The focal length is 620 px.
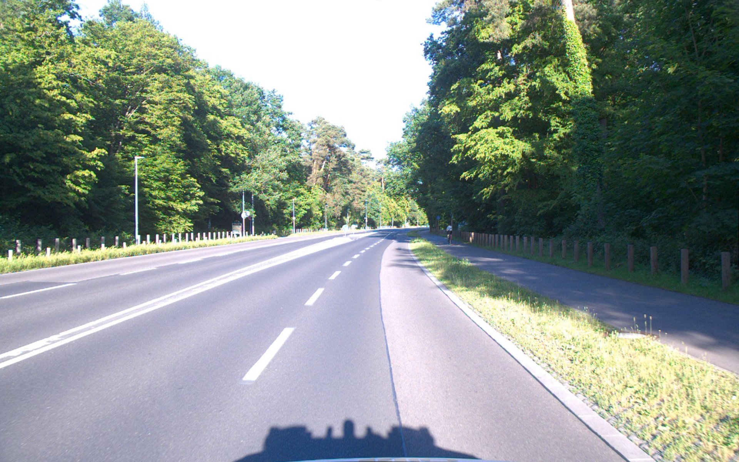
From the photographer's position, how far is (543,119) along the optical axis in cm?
3813

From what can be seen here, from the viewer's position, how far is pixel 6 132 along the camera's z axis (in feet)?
95.4

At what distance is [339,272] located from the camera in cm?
1969

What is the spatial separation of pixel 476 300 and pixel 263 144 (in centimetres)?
6363

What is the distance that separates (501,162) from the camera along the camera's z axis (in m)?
37.1

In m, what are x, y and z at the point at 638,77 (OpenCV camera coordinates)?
(7.98, -4.34, 18.88)

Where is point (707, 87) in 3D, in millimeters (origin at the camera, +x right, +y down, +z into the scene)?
(6944, -2798, 13012)

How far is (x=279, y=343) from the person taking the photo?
7798 mm

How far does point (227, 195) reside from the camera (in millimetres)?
70222

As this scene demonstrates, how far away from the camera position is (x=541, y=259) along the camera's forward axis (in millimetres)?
25285

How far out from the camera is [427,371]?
21.3 feet

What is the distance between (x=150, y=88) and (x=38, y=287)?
117 ft

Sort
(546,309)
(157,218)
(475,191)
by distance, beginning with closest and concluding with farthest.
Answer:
(546,309) < (475,191) < (157,218)

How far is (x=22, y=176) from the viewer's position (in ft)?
102

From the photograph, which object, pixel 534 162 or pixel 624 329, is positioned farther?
pixel 534 162

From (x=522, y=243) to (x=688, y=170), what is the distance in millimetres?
20812

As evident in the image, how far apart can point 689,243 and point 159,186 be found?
136 feet

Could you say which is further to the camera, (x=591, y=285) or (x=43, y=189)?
(x=43, y=189)

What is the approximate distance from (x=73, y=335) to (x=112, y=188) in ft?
110

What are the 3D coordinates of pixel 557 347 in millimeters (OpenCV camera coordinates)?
(2300, 1443, 7851)

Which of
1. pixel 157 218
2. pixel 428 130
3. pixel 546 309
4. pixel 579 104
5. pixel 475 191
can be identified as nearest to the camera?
pixel 546 309

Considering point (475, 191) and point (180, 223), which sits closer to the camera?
point (475, 191)

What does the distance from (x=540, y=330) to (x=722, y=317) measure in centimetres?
318
